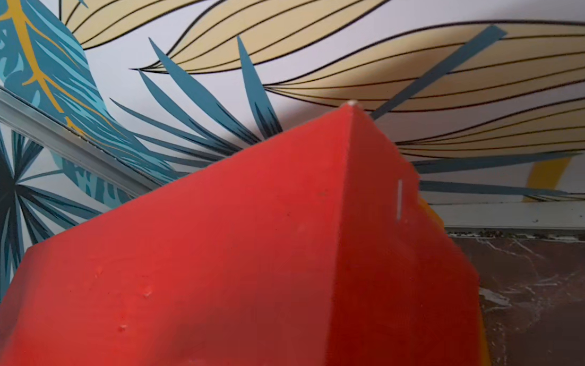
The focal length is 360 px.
The spot at (x=289, y=151) appears at a camera distance of 5.0 inches.
Between the spot at (x=468, y=42) and the spot at (x=92, y=340), the object deeper in the scene is the spot at (x=468, y=42).
Comparing how far the spot at (x=520, y=301) and the spot at (x=477, y=24) are from the camera, the nearer is the spot at (x=477, y=24).
The z-distance from the camera to the spot at (x=65, y=325) is 6.7 inches.
Looking through the camera, the spot at (x=176, y=248) is about 5.6 inches away.
A straight line from the spot at (x=468, y=42) to the spot at (x=65, y=325) would be 10.2 inches long.
